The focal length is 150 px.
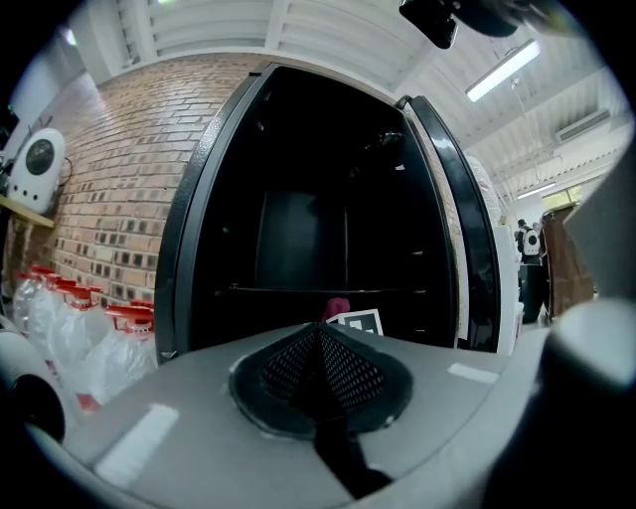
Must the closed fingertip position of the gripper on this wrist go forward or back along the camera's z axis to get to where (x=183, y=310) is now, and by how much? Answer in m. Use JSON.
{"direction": "back", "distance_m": 0.025}

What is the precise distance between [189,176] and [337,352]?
18.3cm

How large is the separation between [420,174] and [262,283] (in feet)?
1.485

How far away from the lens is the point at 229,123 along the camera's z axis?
12.0 cm

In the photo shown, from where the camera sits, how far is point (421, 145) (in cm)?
24.1

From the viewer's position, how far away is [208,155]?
109 millimetres

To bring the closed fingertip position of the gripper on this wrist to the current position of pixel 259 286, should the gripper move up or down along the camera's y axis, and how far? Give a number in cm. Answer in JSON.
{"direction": "down", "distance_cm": 4.3}

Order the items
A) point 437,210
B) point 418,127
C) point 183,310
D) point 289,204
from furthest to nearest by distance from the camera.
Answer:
point 289,204 → point 418,127 → point 437,210 → point 183,310

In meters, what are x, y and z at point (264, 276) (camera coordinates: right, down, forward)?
(-0.147, 0.071, 0.397)

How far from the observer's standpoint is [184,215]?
9.6 centimetres

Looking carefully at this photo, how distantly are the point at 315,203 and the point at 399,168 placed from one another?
27.7 cm

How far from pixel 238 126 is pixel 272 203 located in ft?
1.049

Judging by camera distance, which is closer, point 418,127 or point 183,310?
point 183,310

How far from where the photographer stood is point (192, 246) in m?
0.095

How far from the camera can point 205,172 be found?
106 mm

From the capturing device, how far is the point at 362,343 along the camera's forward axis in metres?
0.071

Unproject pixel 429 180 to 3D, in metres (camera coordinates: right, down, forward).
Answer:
(0.207, -0.132, 0.226)

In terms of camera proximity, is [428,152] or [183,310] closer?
[183,310]

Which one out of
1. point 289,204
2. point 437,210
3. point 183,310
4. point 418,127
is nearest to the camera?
point 183,310

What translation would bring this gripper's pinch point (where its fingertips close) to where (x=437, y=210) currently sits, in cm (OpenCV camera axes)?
(19.8, -12.4, 10.4)

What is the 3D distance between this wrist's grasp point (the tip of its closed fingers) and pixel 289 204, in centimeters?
41.4

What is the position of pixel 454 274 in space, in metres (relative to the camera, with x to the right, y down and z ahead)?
(0.213, 0.037, 0.186)

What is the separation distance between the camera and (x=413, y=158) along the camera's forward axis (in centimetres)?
25.5

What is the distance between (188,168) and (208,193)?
38 millimetres

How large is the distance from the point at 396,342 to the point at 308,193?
48.7 cm

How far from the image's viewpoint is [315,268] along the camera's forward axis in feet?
1.474

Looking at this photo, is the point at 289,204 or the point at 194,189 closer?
the point at 194,189
